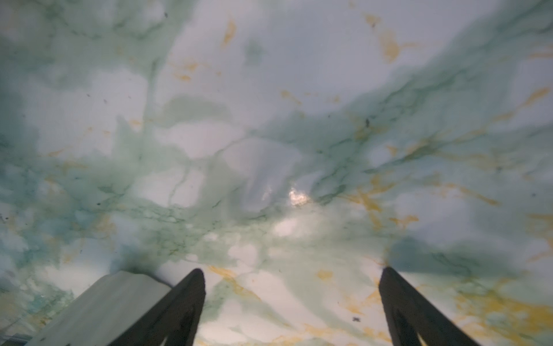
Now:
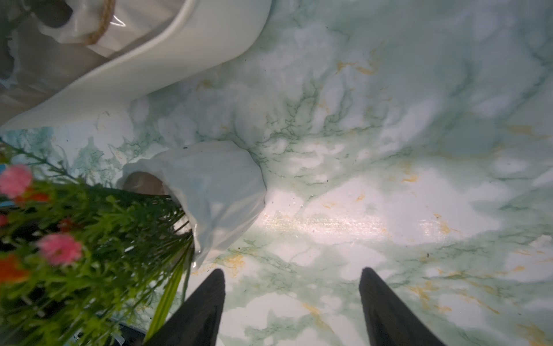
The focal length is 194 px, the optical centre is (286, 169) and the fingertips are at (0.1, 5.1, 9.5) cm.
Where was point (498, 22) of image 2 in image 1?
out of view
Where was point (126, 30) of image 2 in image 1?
out of view
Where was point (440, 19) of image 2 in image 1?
out of view
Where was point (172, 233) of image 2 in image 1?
out of view
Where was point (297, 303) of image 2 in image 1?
[202, 269]
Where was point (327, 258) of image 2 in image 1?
[215, 185]
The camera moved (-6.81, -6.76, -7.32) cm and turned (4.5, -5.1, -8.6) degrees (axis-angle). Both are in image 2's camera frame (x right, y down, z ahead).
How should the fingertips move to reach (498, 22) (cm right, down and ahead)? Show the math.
In image 1: out of view, so can't triangulate
Depth: about 10.8 cm
Right of the camera: about 11.9 cm
Down from the camera: about -7.7 cm
From the fingertips = (right, down, depth) - fingertips = (11.9, -7.7, 10.8) - (0.1, 5.1, 9.5) = (11.8, -12.8, 1.3) cm
Between the fingers? no
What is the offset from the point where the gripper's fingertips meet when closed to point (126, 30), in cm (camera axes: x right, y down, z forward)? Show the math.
In image 1: out of view, so can't triangulate
Depth: about 12.3 cm
Right of the camera: about -10.2 cm
Down from the camera: about -8.2 cm
From the fingertips = (right, down, depth) - fingertips = (-10.2, -8.2, 12.3) - (0.1, 5.1, 9.5) = (-10.3, -13.3, 2.8) cm
Between the fingers? no
